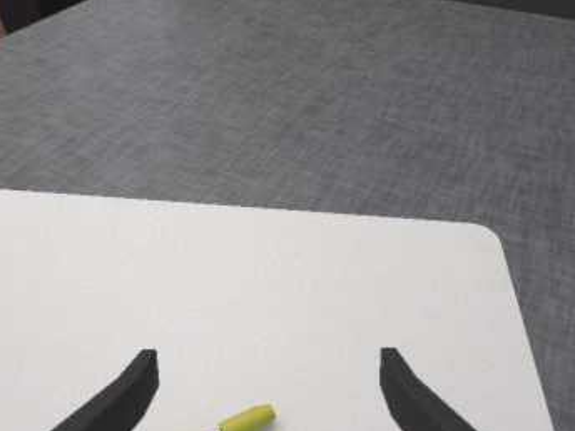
Q1. From the camera's point of view, is the surface at (554, 358) or the surface at (363, 116) farther away?
A1. surface at (363, 116)

Q2. Would you say the surface at (473, 5) or the surface at (570, 152) is farther from the camera?
A2. surface at (473, 5)

Q3. Please determine how far apart the surface at (554, 358) and the surface at (363, 116) are. In cm, please. Leave out the unit.
A3. 24.9

Q4. The surface at (365, 274) is less than 20 centimeters from camera, true? Yes or no?
A4. no

Q5. Give the depth of the surface at (214, 62) relative to the camera. In cm, please. Leave out the unit.
A5. 49.9

